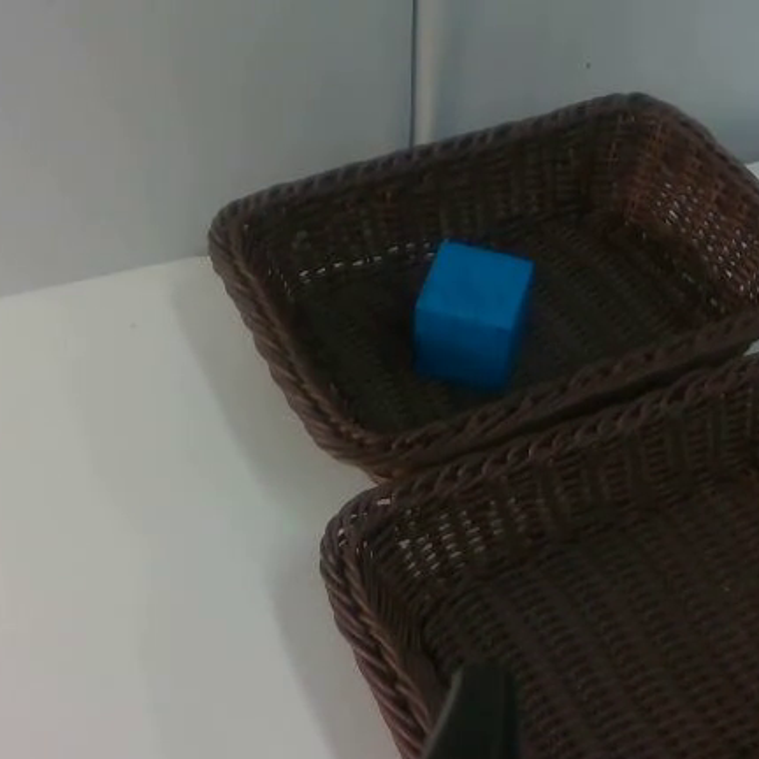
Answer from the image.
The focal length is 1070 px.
the blue cube depth estimate: 52.5 centimetres
the blue cube width, estimated: 5.4 centimetres
